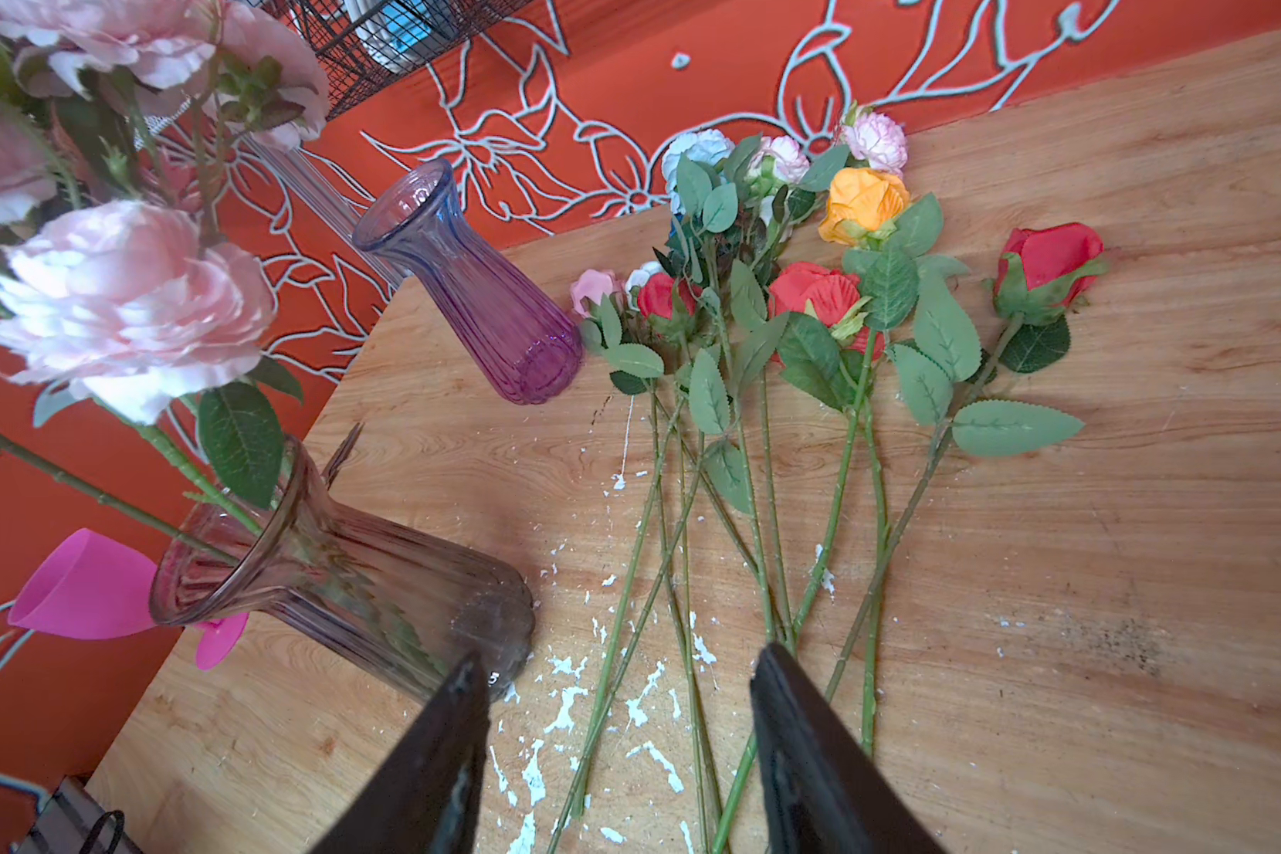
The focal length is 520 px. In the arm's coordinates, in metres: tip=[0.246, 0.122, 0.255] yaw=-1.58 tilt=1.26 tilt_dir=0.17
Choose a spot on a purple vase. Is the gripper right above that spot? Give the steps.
Purple vase: pixel (413, 234)
Going straight down, the gripper lands at: (860, 802)
Error right in the image ≈ -0.200 m
Error up in the image ≈ 0.322 m
Image right, in the arm's axes = (cos(yaw), sin(yaw)) = (cos(-1.58), sin(-1.58)) = (-0.009, -1.000)
Image up, in the arm's axes = (-sin(yaw), cos(yaw)) = (1.000, -0.009)
Move = error right · image right + error up · image up = -0.200 · (-0.009, -1.000) + 0.322 · (1.000, -0.009) = (0.324, 0.197) m
Target = tip + move = (0.246, 0.122) + (0.324, 0.197) = (0.570, 0.319) m
Distance to move = √(0.324² + 0.197²) = 0.379 m
Lined up (within 0.02 m)? 0.379 ≥ 0.02, so no
